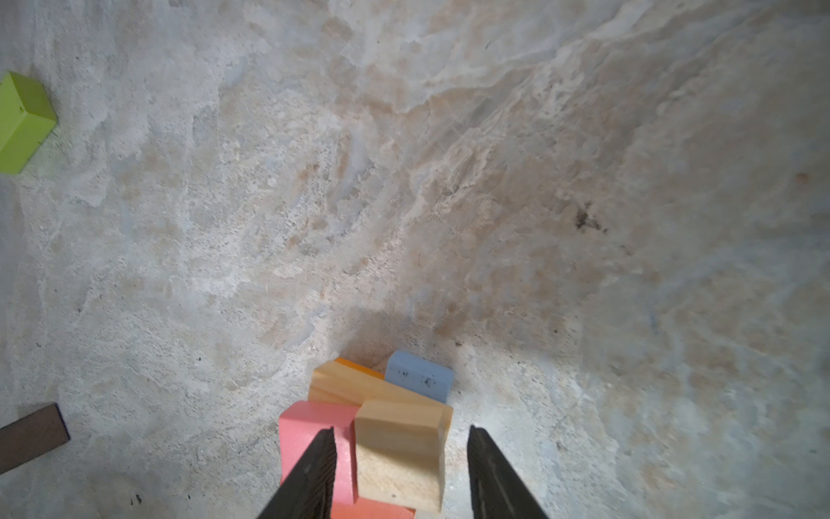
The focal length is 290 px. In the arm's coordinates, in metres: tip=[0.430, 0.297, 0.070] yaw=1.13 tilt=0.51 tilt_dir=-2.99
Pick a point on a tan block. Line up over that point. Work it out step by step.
Tan block: pixel (399, 431)
Going straight down, the gripper lands at: (400, 438)
Gap right in the image ≈ -0.001 m
Gap up in the image ≈ 0.002 m
Image right, in the arm's axes = (cos(yaw), sin(yaw)) = (cos(1.13), sin(1.13)) = (0.427, 0.904)
Image up, in the arm's axes = (-sin(yaw), cos(yaw)) = (-0.904, 0.427)
Move = gap right × image right + gap up × image up = -0.001 × (0.427, 0.904) + 0.002 × (-0.904, 0.427) = (-0.002, 0.000) m
Goal = tip + move = (0.430, 0.297) + (-0.002, 0.000) = (0.428, 0.297) m
Distance to move = √((-0.002)² + 0.000²) = 0.002 m
Lined up already (within 0.02 m)? 0.002 < 0.02, so yes
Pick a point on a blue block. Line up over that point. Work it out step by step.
Blue block: pixel (413, 373)
Going straight down, the gripper lands at: (400, 438)
Gap right in the image ≈ -0.003 m
Gap up in the image ≈ 0.011 m
Image right, in the arm's axes = (cos(yaw), sin(yaw)) = (cos(1.13), sin(1.13)) = (0.427, 0.904)
Image up, in the arm's axes = (-sin(yaw), cos(yaw)) = (-0.904, 0.427)
Move = gap right × image right + gap up × image up = -0.003 × (0.427, 0.904) + 0.011 × (-0.904, 0.427) = (-0.011, 0.002) m
Goal = tip + move = (0.430, 0.297) + (-0.011, 0.002) = (0.419, 0.299) m
Distance to move = √((-0.011)² + 0.002²) = 0.011 m
Lined up already (within 0.02 m)? 0.011 < 0.02, so yes
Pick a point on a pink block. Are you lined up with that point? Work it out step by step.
Pink block: pixel (309, 417)
Going straight down, the gripper lands at: (400, 438)
Gap right in the image ≈ -0.037 m
Gap up in the image ≈ 0.000 m
Image right, in the arm's axes = (cos(yaw), sin(yaw)) = (cos(1.13), sin(1.13)) = (0.427, 0.904)
Image up, in the arm's axes = (-sin(yaw), cos(yaw)) = (-0.904, 0.427)
Move = gap right × image right + gap up × image up = -0.037 × (0.427, 0.904) + 0.000 × (-0.904, 0.427) = (-0.016, -0.033) m
Goal = tip + move = (0.430, 0.297) + (-0.016, -0.033) = (0.414, 0.264) m
Distance to move = √((-0.016)² + (-0.033)²) = 0.037 m
Lined up (within 0.02 m)? 0.037 ≥ 0.02, so no
